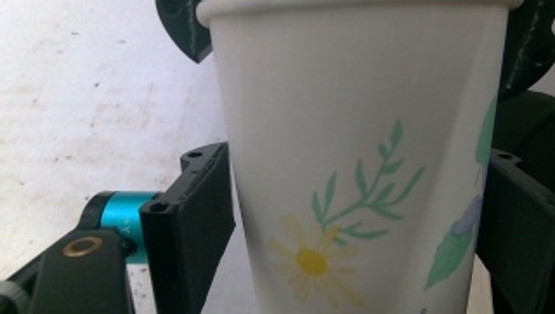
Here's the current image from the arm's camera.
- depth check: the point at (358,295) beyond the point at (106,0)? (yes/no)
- No
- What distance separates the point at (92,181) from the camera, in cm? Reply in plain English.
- That's 20.2 centimeters.
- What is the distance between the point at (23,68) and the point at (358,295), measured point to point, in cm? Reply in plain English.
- Around 25.4 centimeters.
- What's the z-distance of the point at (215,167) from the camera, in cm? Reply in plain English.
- Somewhere near 8.9 centimeters.
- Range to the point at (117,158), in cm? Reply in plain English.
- About 20.6 centimeters.
